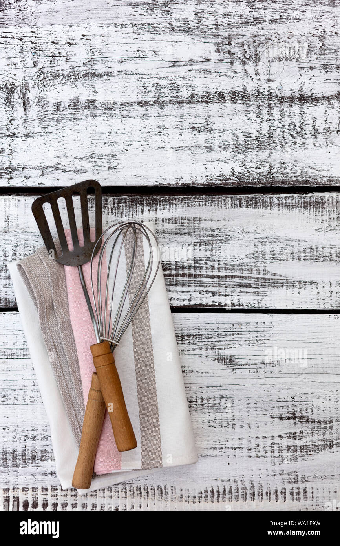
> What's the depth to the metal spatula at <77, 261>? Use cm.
Depth: 58.3 cm.
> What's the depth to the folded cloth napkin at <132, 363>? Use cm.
Depth: 58.5 cm.
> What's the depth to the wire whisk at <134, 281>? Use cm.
Depth: 59.3 cm.
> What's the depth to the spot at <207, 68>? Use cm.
Depth: 62.4 cm.
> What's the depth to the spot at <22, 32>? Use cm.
Depth: 62.2 cm.
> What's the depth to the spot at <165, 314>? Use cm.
Depth: 59.3 cm.
